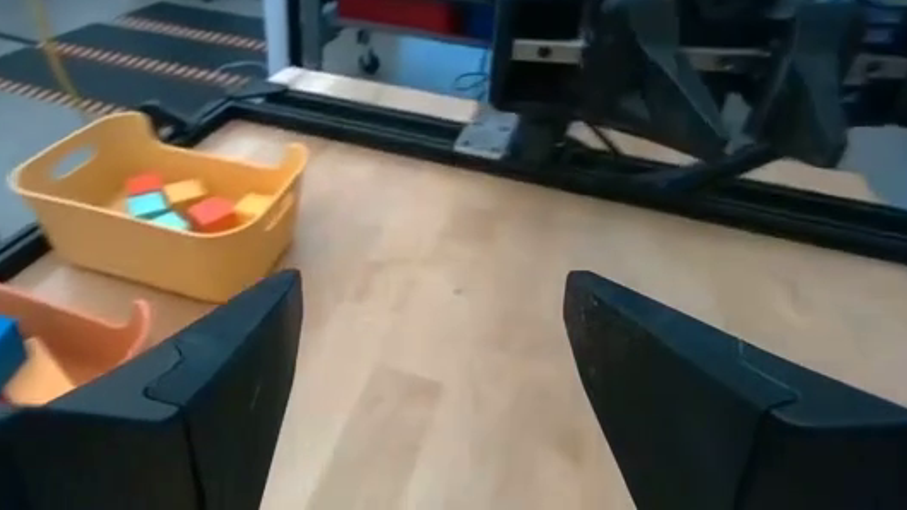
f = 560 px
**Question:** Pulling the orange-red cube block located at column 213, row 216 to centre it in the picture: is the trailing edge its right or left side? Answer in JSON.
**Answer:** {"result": "left"}

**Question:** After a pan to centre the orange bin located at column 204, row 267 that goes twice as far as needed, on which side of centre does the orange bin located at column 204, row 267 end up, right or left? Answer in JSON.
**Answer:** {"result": "right"}

